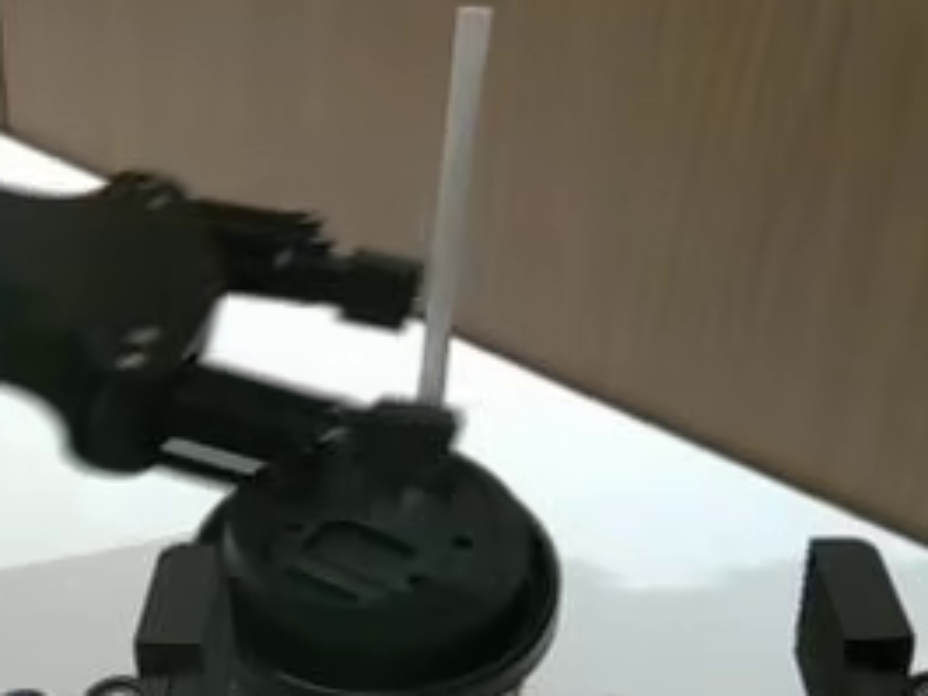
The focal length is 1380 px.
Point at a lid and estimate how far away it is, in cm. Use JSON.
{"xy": [372, 585], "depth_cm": 30.4}
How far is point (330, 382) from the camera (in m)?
0.559
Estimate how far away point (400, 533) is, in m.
0.317
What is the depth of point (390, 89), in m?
0.597
